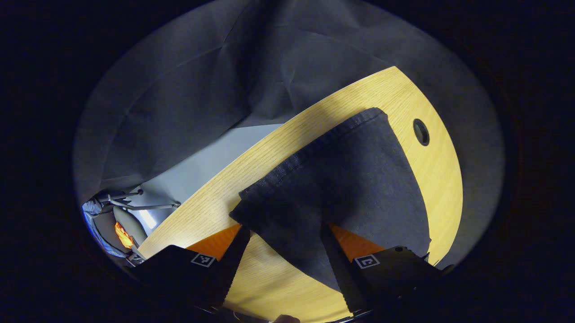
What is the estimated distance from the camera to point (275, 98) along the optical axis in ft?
2.065

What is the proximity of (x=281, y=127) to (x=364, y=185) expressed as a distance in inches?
4.59

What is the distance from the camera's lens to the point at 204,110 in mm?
479

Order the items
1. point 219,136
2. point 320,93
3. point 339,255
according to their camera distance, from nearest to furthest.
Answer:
point 339,255
point 320,93
point 219,136

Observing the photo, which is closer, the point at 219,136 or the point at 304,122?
the point at 304,122

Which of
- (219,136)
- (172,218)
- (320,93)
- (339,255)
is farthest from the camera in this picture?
(219,136)

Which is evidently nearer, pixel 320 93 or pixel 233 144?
pixel 320 93

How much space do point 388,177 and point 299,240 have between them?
136 mm

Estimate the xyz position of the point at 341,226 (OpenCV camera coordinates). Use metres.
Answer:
(0.060, 0.078, 0.137)

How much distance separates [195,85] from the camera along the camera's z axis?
1.042 feet

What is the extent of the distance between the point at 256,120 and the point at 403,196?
83.8 cm

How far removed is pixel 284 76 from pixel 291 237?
23.94 inches

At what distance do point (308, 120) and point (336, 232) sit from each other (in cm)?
13.4

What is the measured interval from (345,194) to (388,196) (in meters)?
0.067

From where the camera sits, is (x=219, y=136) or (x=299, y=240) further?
(x=219, y=136)

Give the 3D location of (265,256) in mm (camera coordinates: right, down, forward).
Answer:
(-24, 118, 130)

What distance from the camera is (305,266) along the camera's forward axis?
0.427 feet

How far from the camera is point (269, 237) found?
0.428 ft

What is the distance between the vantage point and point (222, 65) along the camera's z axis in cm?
30.5

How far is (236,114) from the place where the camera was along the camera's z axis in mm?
663

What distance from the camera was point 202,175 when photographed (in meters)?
0.882

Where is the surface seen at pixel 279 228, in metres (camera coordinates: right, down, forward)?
(-0.008, 0.073, 0.132)

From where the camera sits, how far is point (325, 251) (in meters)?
0.133
